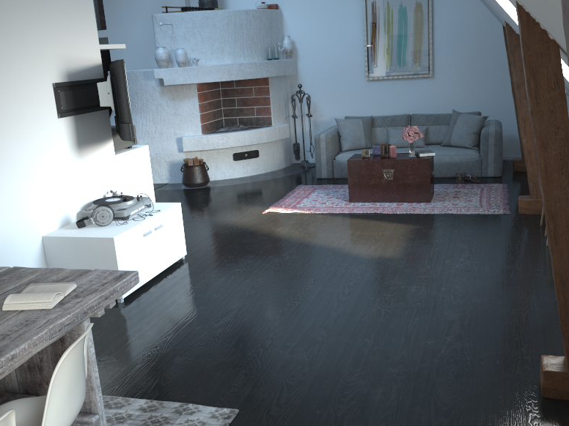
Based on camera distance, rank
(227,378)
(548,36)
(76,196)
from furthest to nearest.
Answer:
(76,196)
(227,378)
(548,36)

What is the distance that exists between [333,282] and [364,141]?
4343 mm

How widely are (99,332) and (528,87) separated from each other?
119 inches

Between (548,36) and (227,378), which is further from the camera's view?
(227,378)

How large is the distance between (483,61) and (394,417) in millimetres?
7152

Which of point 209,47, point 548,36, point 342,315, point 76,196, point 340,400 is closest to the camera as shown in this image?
point 548,36

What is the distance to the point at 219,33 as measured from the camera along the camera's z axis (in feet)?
29.5

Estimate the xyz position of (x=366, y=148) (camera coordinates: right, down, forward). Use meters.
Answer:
(1.13, -0.89, 8.93)

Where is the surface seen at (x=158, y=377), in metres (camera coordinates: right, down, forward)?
(-0.71, 0.92, 3.62)

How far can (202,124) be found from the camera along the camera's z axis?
9.19 m

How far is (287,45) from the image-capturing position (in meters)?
9.67

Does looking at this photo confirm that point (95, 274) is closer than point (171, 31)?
Yes

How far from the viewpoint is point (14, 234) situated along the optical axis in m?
4.58

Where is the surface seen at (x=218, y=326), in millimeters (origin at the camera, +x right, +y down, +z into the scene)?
(-435, 743, 4254)

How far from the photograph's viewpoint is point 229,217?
23.4 feet

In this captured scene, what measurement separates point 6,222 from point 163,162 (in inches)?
192

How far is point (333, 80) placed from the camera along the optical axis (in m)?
9.79

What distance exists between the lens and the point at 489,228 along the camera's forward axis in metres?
5.98

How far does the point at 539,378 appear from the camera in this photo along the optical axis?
3.29 meters

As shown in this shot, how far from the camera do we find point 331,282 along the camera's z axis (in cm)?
490

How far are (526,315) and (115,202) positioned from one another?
3.20m

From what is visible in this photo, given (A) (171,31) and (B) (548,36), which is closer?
(B) (548,36)

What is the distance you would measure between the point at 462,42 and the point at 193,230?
4.91 metres
